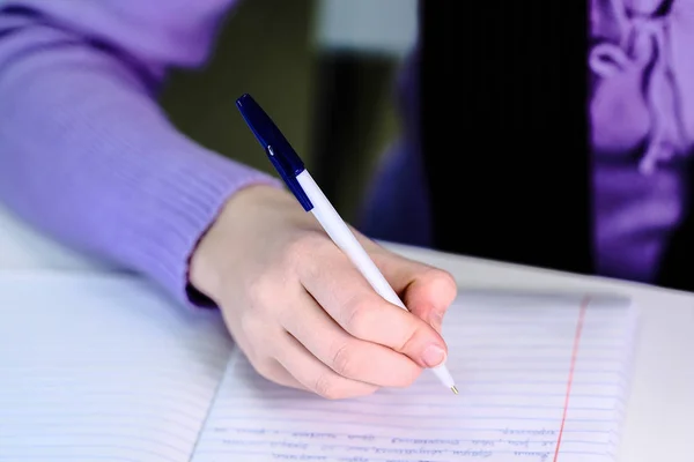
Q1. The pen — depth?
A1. 554 millimetres.

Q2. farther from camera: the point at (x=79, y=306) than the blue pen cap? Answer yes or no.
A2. Yes.

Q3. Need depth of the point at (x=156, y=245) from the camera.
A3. 650 millimetres.

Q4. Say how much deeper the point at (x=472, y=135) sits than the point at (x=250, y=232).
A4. 153 millimetres.

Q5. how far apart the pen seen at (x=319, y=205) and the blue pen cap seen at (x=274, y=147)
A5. 30 millimetres.

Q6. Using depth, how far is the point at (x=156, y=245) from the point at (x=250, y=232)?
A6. 65 millimetres.

